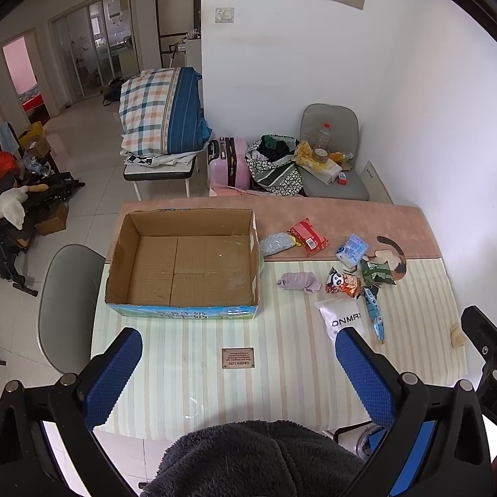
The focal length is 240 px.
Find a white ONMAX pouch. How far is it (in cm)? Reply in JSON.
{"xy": [342, 321], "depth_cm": 43.7}
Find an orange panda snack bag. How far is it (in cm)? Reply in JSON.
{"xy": [343, 284], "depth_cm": 48.2}
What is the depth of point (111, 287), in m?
0.381
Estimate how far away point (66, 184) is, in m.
1.421
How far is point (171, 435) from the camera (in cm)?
33.1
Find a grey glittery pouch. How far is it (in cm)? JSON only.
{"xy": [275, 241], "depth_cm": 52.5}
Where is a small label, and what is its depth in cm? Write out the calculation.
Pixel: (237, 357)
Opposite edges: (221, 359), (254, 357)
Span in pixels = √((254 − 221)² + (359 − 357)²) = 33 px
True span ≈ 6.1 cm
Depth = focal length × true span ÷ span in pixels = 240 × 6.1 ÷ 33 = 44.4 cm
